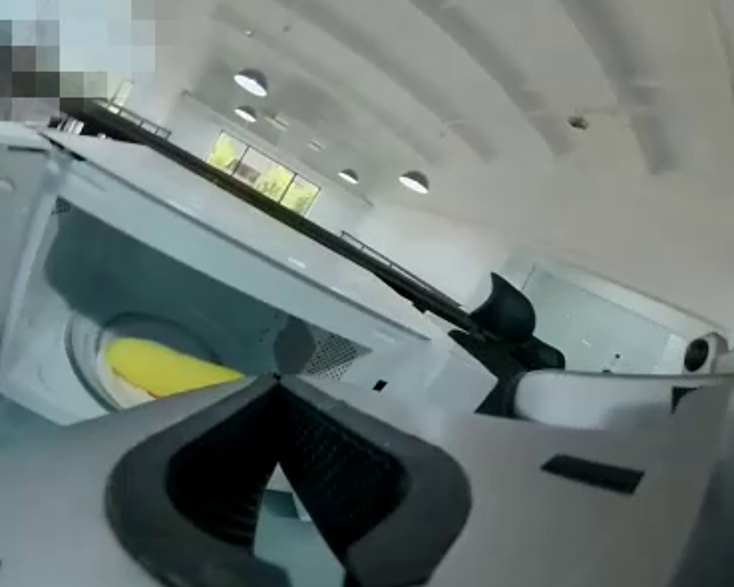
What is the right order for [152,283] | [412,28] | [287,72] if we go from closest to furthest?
[152,283]
[412,28]
[287,72]

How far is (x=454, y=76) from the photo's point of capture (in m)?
3.635

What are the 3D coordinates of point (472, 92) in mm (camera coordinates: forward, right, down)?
(3827, 1671, -2756)

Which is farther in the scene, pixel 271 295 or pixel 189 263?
pixel 271 295

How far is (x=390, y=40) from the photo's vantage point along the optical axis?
3.380 meters

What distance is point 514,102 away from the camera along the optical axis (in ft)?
12.139

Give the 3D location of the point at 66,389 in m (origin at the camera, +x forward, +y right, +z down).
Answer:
(0.189, -0.261, 0.105)

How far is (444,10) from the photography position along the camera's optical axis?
261.5 centimetres

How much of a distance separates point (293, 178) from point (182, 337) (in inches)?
242.88

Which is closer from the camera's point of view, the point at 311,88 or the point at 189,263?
the point at 189,263

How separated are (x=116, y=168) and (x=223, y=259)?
0.320 feet

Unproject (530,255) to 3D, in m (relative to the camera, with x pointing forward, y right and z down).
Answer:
(5.708, 3.104, -0.617)

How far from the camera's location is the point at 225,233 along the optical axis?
0.596ft

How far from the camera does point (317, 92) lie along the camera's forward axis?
15.264 ft

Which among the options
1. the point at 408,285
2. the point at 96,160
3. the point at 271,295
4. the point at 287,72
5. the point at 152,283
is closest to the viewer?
the point at 96,160

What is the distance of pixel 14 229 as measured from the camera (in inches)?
3.88

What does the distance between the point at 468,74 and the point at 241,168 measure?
14.225 feet

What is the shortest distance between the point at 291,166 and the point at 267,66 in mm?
2101

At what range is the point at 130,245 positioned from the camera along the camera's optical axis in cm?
32.9

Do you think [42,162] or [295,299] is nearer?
[42,162]

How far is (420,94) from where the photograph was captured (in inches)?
172.32

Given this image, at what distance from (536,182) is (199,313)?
5.967m

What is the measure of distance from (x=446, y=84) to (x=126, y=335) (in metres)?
4.970
